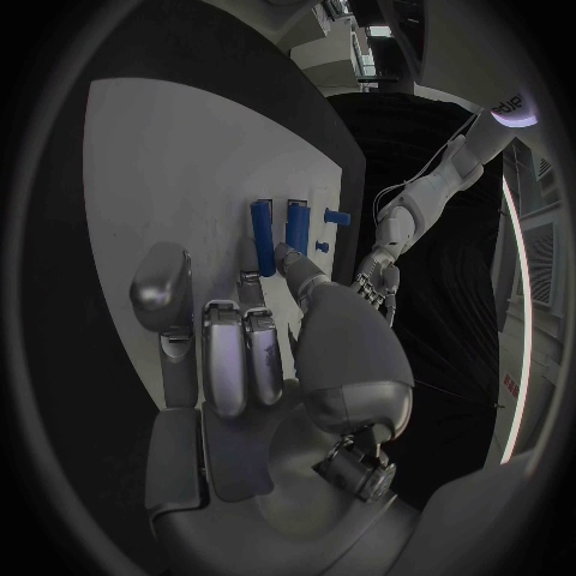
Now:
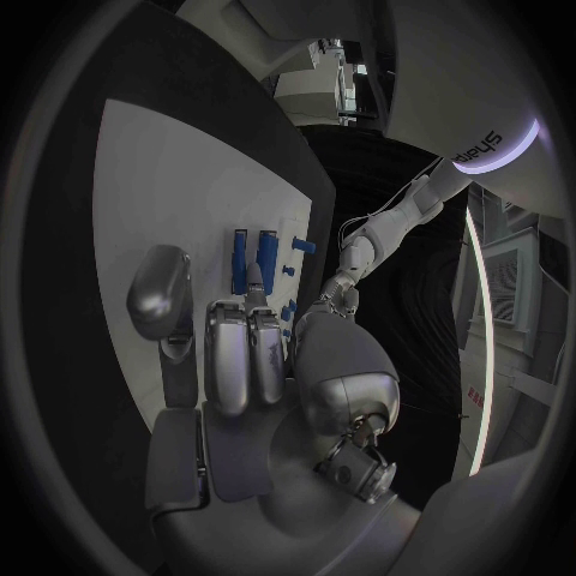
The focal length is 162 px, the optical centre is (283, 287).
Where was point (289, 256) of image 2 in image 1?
[322, 230]
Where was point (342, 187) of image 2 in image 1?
[371, 157]
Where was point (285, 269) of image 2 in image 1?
[317, 245]
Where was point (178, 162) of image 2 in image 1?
[180, 130]
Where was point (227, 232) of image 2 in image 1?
[249, 204]
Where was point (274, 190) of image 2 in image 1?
[300, 155]
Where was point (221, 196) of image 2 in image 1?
[238, 163]
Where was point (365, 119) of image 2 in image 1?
[387, 83]
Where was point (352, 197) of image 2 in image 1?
[382, 167]
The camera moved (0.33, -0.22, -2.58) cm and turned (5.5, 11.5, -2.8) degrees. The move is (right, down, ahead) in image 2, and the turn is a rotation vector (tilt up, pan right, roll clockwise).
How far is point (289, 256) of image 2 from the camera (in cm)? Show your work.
Same point in image 1: (322, 230)
Lens distortion: too large to triangulate
Depth by eye ≈ 30.1 cm
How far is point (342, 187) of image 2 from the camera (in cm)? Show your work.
Same point in image 1: (371, 157)
Lens distortion: too large to triangulate
Depth by eye ≈ 116.9 cm
